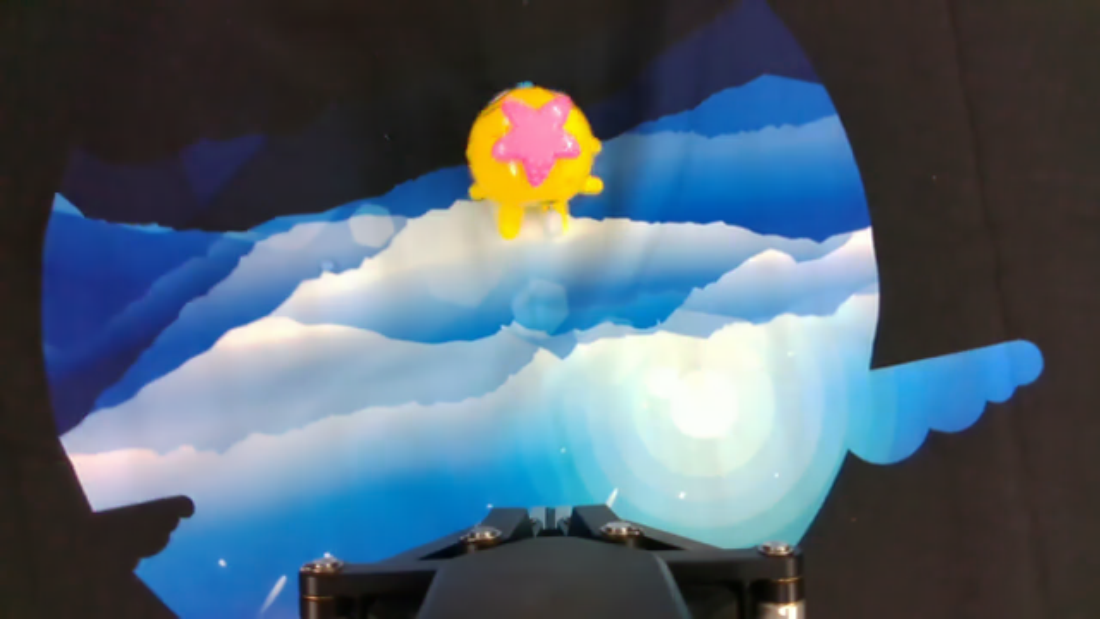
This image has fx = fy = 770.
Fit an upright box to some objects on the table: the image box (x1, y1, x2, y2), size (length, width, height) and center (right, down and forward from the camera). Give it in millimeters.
- yellow toy with pink star: [466, 84, 603, 239]; [49, 48, 55]; [-8, -57, 312] mm

